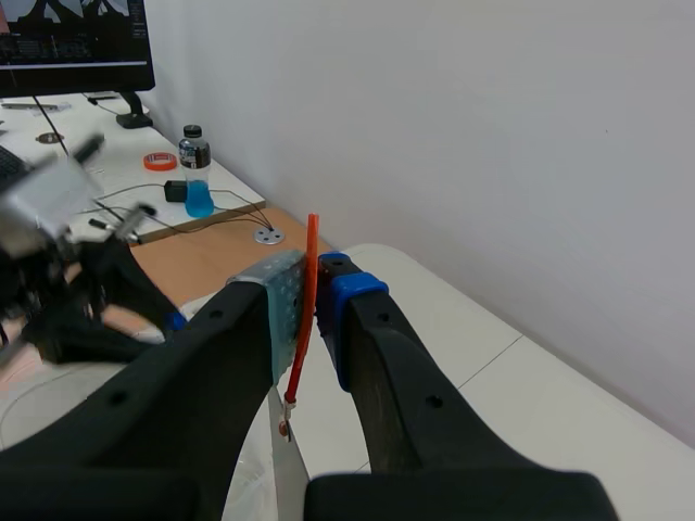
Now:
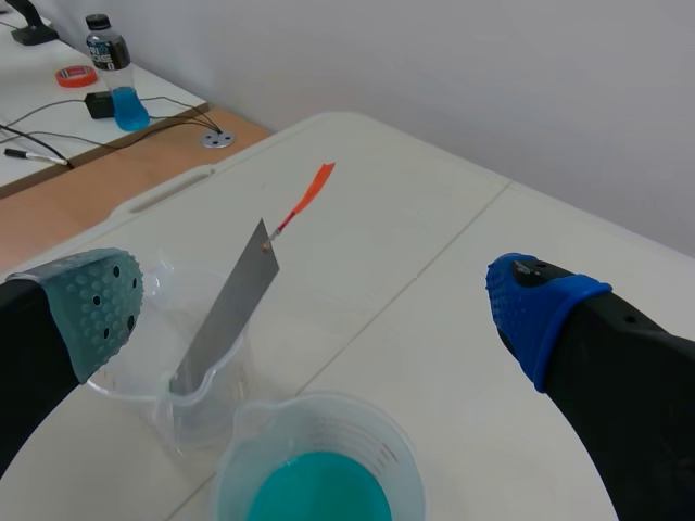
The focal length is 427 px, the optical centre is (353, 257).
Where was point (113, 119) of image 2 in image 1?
[183, 204]
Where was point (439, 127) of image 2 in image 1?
[466, 266]
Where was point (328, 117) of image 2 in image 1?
[370, 249]
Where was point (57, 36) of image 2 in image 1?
[151, 123]
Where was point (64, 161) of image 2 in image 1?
[135, 236]
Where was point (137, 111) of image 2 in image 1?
[205, 201]
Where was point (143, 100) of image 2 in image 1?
[212, 191]
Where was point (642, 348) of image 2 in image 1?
on the gripper
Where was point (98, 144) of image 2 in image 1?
[166, 226]
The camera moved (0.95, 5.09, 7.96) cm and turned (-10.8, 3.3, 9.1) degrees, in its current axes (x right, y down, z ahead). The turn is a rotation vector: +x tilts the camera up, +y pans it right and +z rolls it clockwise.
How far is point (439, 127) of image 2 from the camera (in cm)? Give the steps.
In image 1: (466, 266)
Lens distortion: small
Without the rotation = (466, 266) rotated by (10.8, -3.3, -9.1) degrees = (435, 169)
Parallax in y = 169 − 127 = 42 px
Pixels from centre = 169 − 257 = -88 px
Depth = (focal length × move down − pixels from centre × move ahead) ÷ parallax = (427 × 5.09 − (-88) × 7.96) ÷ 42 = (2173.43 − (-700.48)) ÷ 42 = 2873.91 ÷ 42 = 68.4 cm
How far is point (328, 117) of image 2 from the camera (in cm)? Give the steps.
In image 1: (370, 249)
Lens distortion: small
Without the rotation = (370, 249) rotated by (10.8, -3.3, -9.1) degrees = (338, 167)
Parallax in y = 167 − 117 = 50 px
Pixels from centre = 167 − 257 = -90 px
Depth = (focal length × move down − pixels from centre × move ahead) ÷ parallax = (427 × 5.09 − (-90) × 7.96) ÷ 50 = (2173.43 − (-716.4)) ÷ 50 = 2889.83 ÷ 50 = 57.8 cm
